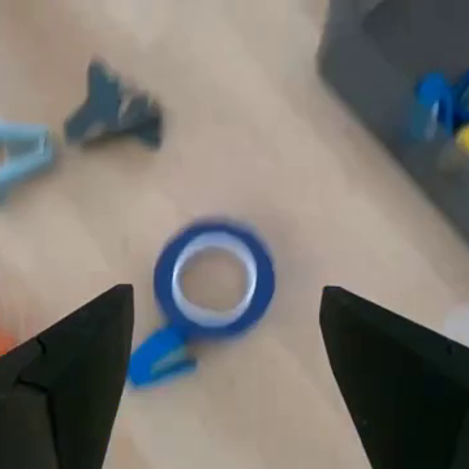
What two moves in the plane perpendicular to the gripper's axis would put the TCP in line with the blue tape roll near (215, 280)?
Right 0.1 centimeters, down 5.2 centimeters.

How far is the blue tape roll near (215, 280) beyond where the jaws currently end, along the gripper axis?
11.8 centimeters.

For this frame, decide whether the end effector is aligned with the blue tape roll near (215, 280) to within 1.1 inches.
No.

